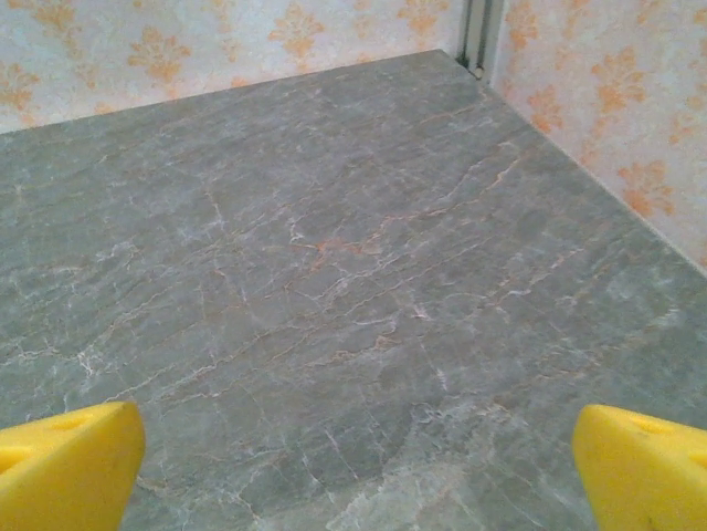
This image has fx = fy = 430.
How far apart are point (212, 281) and point (653, 212) in real space, point to point (m)? 0.344 meters.
Along the viewing direction, how far away is point (451, 248) (m)? 0.280 meters.
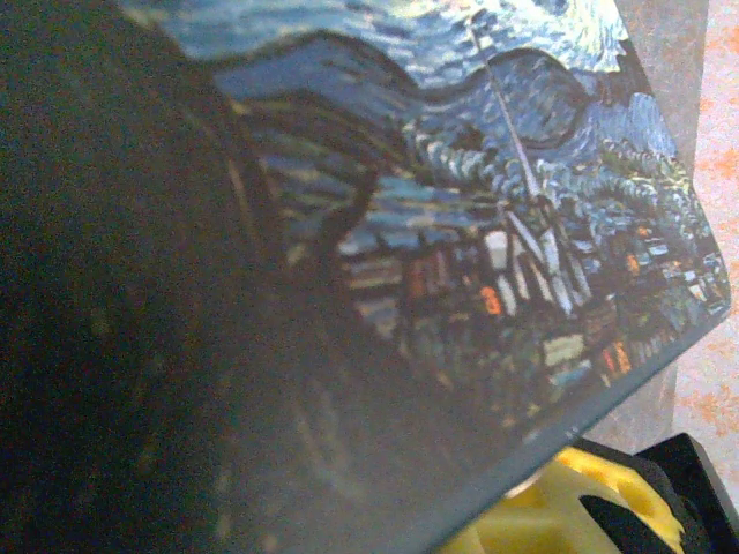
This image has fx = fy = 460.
How far apart are point (283, 47) and point (737, 264) in real space, point to point (m)? 0.640 meters.
Along the viewing direction, how far away is point (700, 440) (m)? 0.529 meters.
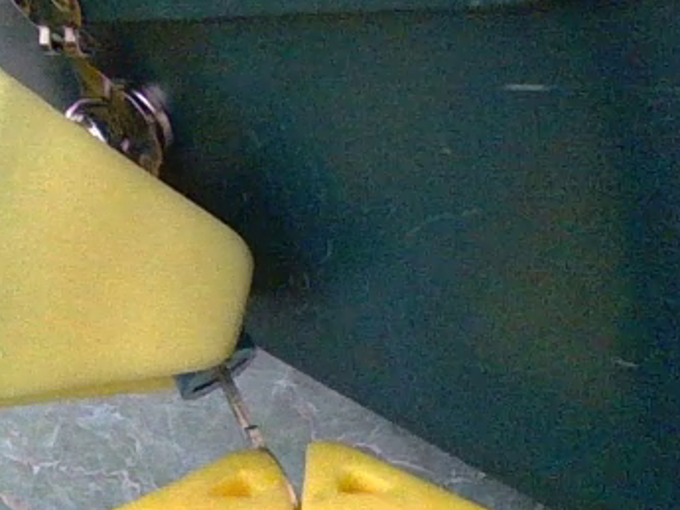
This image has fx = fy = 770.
How far apart are point (440, 136) and point (574, 345) in real space, point to point (m)? 0.022 meters.
Along the viewing direction, how far away is point (138, 65) (m)? 0.098 meters.
